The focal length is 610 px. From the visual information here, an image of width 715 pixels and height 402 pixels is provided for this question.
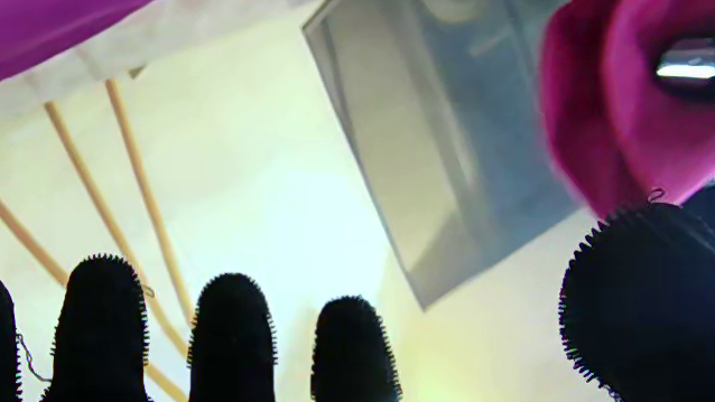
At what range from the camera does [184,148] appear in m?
0.615

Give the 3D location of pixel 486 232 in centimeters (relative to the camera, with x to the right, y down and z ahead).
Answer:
(16.6, 4.5, 87.0)

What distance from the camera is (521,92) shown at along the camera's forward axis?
3.080ft

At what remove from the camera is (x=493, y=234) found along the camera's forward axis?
2.874ft

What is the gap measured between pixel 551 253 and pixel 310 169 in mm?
420

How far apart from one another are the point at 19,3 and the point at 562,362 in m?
0.838

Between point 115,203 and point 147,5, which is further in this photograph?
point 115,203

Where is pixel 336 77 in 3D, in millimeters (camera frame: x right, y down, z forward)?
(-28, -141, 743)

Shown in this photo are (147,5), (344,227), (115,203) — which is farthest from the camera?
(344,227)

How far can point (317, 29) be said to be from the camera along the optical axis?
0.733m

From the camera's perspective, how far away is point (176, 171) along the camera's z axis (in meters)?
0.607

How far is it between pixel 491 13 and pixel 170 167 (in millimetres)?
523

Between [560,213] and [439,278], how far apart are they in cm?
25.6

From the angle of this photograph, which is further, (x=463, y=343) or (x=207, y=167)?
(x=463, y=343)

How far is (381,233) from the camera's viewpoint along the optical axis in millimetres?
757

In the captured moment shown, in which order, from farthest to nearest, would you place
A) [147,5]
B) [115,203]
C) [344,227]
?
[344,227] → [115,203] → [147,5]

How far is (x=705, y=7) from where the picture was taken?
0.239 meters

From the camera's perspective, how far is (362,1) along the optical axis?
2.548 ft

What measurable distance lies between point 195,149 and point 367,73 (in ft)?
0.814

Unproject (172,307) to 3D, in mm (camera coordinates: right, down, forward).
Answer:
(-182, 104, 579)

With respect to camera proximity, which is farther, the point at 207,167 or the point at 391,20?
the point at 391,20

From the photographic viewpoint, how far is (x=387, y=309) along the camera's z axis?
2.445 feet

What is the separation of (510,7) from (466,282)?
0.391 m
